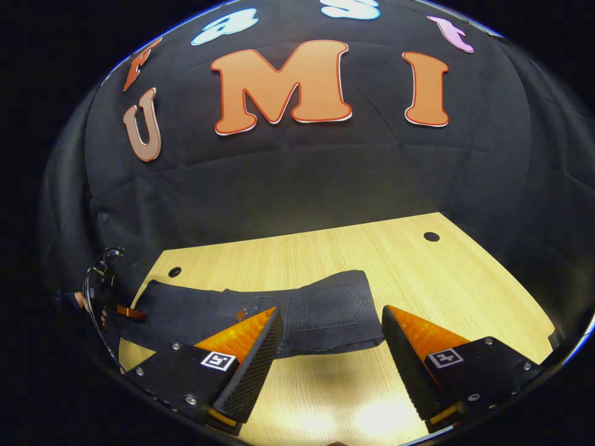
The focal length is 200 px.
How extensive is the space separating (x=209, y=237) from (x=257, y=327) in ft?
2.072

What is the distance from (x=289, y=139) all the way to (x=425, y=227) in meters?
0.546

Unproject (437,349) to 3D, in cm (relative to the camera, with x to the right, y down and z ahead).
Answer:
(6.8, 7.5, 6.2)

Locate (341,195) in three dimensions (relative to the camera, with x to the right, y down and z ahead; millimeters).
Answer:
(128, -94, 573)

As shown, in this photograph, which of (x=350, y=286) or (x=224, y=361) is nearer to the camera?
(x=224, y=361)

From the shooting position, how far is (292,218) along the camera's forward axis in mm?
626

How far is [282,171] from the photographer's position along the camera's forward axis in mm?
526

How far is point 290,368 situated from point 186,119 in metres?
0.708

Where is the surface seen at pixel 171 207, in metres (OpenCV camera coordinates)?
(-0.452, -0.063, 0.599)

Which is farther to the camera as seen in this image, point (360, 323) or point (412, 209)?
point (412, 209)

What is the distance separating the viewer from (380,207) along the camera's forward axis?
602 mm

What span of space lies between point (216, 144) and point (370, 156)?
425mm

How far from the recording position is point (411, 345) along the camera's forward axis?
0.073 metres

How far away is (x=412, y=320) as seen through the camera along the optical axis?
101 mm

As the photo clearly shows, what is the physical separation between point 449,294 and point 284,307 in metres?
0.375

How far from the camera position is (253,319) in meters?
0.123

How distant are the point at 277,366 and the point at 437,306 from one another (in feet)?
1.154

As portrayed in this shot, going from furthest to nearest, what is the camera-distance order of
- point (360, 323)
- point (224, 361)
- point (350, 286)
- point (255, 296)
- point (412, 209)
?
point (412, 209) → point (255, 296) → point (350, 286) → point (360, 323) → point (224, 361)

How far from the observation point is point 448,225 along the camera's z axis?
22.44 inches

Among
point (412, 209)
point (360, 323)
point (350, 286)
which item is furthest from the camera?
point (412, 209)

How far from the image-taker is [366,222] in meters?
0.639

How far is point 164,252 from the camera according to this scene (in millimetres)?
680

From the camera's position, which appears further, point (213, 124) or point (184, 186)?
point (184, 186)
